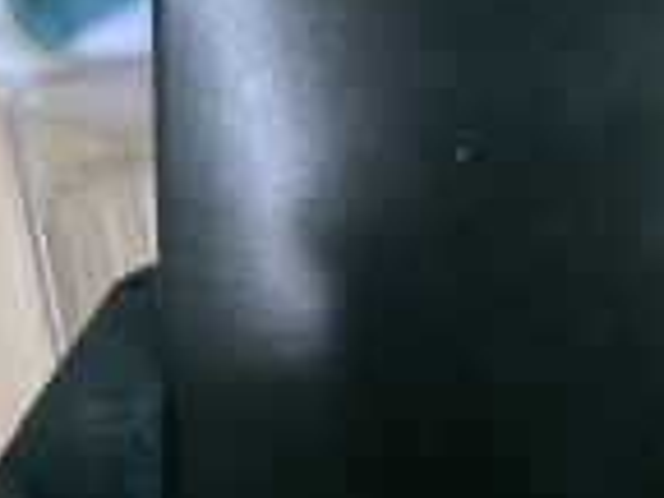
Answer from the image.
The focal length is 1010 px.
For this image, is the surface at (564, 126) less than 10cm away from the camera? Answer yes or no.
Yes.
Report the depth value at the surface at (131, 421). (in cm)
7.2cm.
Measure how far the surface at (255, 66) and the surface at (131, 421) are from each other. (in cm)
2.9cm.
Depth to the surface at (597, 163), please. (in cm)
7.8cm.
